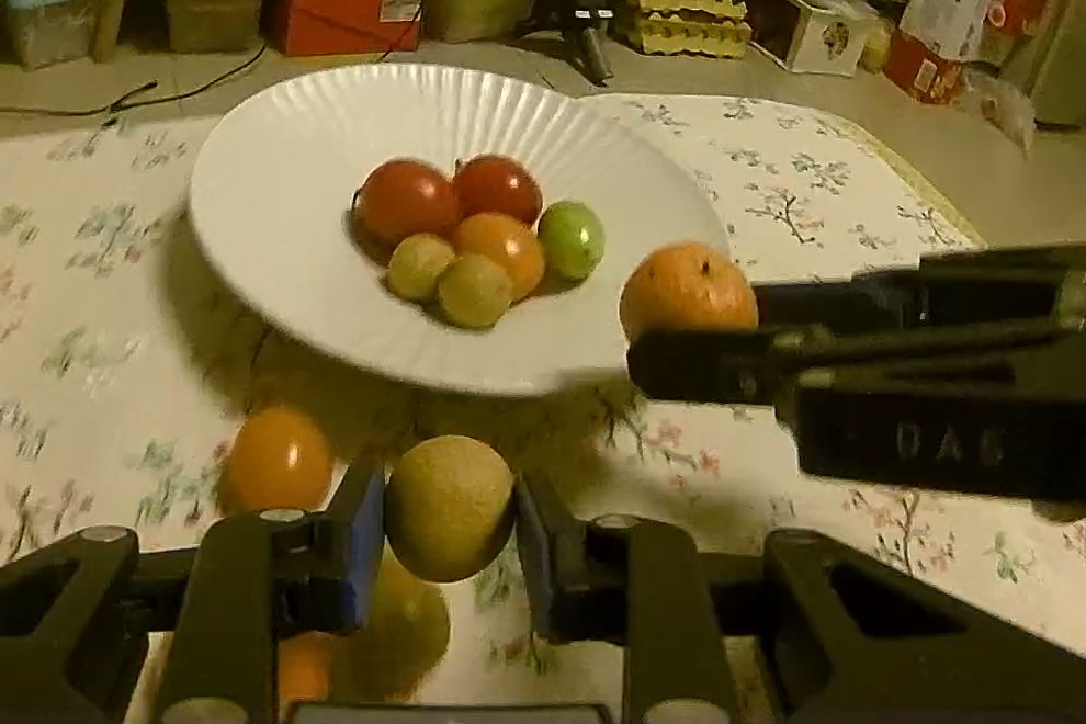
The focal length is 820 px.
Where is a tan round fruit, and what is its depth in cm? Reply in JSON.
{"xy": [451, 506], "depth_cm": 13.9}
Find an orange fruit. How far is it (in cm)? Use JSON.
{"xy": [487, 234], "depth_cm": 30.4}
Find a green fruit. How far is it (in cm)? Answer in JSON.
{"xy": [573, 239], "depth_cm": 30.8}
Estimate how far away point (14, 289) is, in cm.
27.7
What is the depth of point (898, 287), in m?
0.192
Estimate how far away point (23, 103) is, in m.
0.999
